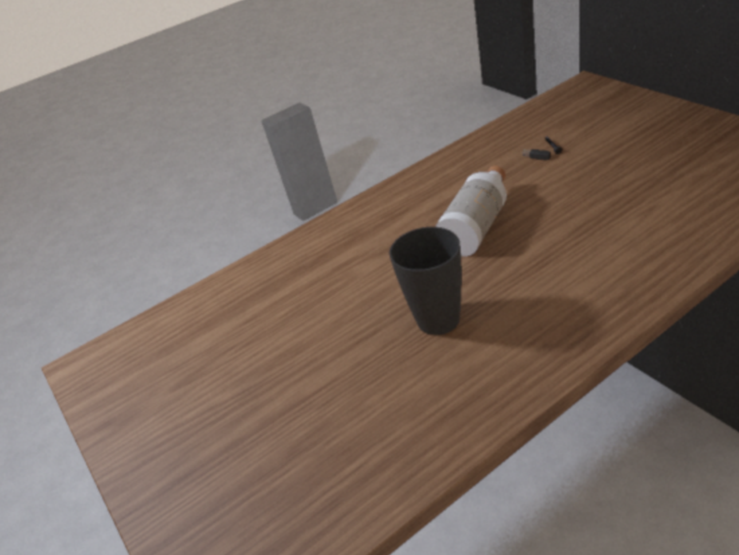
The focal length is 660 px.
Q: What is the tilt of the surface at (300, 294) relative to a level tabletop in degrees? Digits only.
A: 0
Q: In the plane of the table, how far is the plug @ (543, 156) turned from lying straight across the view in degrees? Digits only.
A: 32
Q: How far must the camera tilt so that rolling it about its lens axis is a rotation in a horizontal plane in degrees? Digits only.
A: 52
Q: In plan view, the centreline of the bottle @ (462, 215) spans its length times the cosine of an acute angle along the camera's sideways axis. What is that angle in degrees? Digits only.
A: 62
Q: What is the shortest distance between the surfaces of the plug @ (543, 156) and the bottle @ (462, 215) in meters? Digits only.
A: 0.110
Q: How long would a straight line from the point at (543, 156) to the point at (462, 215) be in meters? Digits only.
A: 0.283
